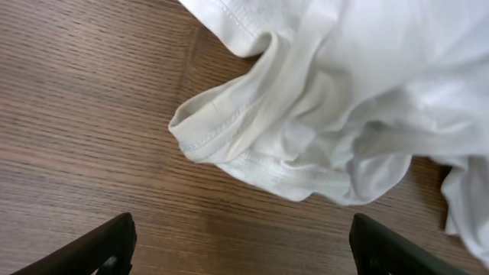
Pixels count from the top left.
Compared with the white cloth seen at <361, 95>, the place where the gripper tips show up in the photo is lower.
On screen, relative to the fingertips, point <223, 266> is lower.
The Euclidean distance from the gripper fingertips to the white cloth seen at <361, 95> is 9.7 cm.
